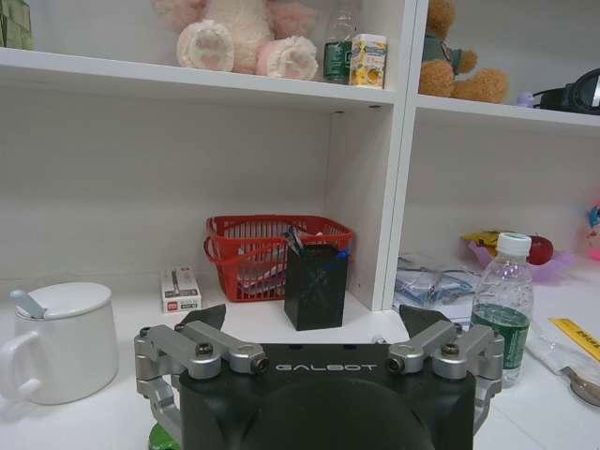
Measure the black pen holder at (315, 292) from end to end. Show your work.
Real size ≈ 12.9 cm
Edges: (313, 329), (318, 246)
Size in the image = √((318 - 313)² + (329 - 246)²) = 83 px
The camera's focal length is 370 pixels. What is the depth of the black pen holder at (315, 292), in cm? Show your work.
Depth = focal length × real size / size in the image = 370 × 12.9 / 83 = 57.5 cm
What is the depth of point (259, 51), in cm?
54.1
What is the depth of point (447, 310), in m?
0.594
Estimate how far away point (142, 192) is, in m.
0.683
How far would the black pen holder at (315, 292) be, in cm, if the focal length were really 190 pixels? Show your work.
Depth = focal length × real size / size in the image = 190 × 12.9 / 83 = 29.5 cm
